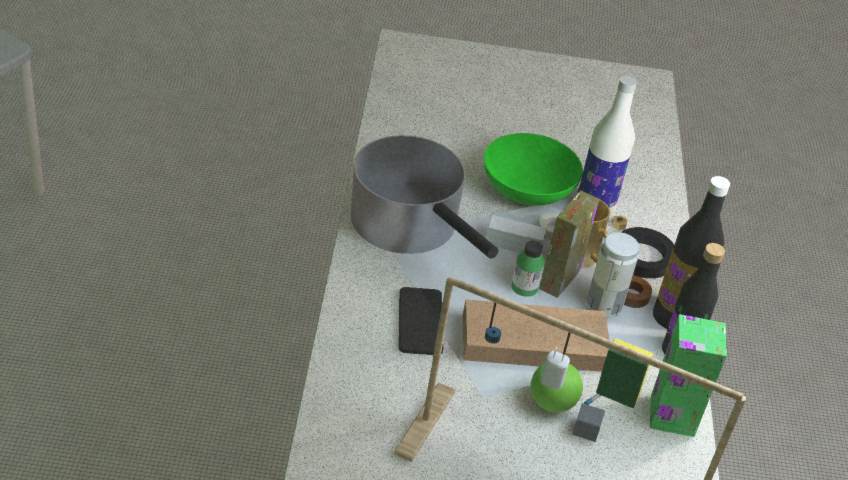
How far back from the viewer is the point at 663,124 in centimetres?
262.9

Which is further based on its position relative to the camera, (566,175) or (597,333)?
(566,175)

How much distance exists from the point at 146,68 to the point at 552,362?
251.4 centimetres

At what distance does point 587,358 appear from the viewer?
2049 mm

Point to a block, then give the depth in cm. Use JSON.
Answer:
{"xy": [513, 233], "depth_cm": 224.6}

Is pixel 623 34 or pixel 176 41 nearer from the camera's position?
pixel 176 41

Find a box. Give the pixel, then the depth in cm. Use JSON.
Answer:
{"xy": [569, 243], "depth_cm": 210.9}

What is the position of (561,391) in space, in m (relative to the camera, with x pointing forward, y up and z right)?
(1.942, -0.234, 0.213)

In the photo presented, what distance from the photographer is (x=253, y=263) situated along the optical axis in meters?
3.309

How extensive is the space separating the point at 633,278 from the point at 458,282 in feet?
1.922

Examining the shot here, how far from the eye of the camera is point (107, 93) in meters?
3.795

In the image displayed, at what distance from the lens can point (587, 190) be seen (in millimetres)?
2315

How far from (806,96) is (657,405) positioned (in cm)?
256.0

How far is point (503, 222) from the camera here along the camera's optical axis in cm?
226.5

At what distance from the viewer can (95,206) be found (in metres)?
3.406

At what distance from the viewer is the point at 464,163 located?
2451mm

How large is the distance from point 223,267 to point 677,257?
1532 mm

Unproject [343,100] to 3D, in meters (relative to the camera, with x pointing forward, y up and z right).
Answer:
(3.907, 0.434, -0.250)

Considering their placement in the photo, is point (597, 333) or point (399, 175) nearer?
point (597, 333)
